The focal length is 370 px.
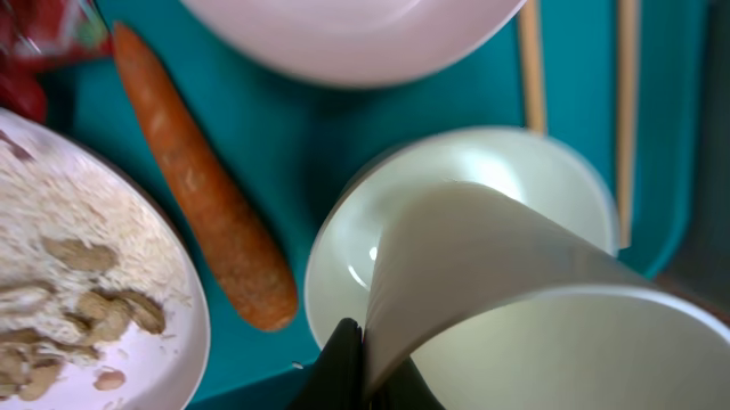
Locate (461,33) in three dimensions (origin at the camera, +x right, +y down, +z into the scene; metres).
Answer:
(0.029, -0.052, 0.111)

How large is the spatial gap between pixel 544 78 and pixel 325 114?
0.095 metres

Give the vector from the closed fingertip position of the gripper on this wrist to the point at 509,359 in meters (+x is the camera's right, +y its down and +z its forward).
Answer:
(0.045, 0.013, 0.017)

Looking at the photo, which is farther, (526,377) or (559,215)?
(559,215)

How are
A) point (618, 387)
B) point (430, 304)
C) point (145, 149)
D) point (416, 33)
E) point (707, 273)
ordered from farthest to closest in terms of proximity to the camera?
point (707, 273) > point (145, 149) > point (416, 33) > point (618, 387) > point (430, 304)

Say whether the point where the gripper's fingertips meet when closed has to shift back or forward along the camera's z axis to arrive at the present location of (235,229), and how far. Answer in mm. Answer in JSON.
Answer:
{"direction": "forward", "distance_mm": 49}

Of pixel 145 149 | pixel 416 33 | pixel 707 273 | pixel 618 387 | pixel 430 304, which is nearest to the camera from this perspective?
pixel 430 304

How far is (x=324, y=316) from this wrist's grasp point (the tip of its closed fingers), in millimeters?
53

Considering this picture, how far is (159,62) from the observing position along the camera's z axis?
13.3cm

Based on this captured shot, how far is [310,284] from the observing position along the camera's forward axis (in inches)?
5.13

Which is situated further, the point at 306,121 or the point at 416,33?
the point at 306,121

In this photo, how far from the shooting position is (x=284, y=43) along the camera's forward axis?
0.113 meters

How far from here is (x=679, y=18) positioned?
0.148 metres

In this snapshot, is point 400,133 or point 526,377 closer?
point 526,377

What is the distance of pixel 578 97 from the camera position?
164mm

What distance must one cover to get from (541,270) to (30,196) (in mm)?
177

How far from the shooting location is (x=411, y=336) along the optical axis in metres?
0.060

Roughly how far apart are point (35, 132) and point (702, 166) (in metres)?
0.268

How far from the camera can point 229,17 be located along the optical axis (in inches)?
4.03

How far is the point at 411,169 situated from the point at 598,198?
67 millimetres

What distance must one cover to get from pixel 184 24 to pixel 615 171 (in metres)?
0.201

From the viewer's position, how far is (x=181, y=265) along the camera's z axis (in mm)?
164

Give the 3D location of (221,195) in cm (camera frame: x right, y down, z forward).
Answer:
(-5.5, -0.4, 14.2)

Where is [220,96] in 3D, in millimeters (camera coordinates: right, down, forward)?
(-57, -43, 145)

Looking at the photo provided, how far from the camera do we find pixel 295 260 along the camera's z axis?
6.89 inches

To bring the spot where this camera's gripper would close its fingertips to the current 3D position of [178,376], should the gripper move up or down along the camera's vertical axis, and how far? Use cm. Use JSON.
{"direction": "down", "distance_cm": 5.1}

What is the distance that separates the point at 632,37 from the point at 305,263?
0.571 ft
